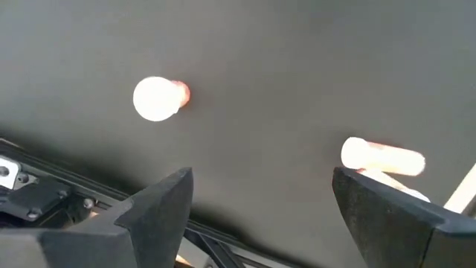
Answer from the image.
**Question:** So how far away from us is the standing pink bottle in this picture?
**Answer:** I'd estimate 14.4 centimeters.

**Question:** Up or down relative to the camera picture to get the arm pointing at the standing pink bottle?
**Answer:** I'd say up.

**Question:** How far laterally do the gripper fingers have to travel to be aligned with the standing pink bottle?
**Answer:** Something like 5.9 centimeters to the left.

